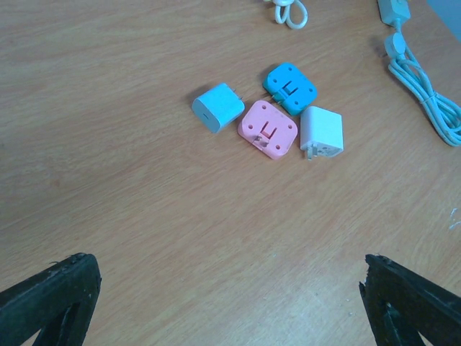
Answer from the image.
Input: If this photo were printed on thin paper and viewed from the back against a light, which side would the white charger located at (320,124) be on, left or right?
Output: left
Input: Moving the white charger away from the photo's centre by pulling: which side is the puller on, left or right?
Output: right
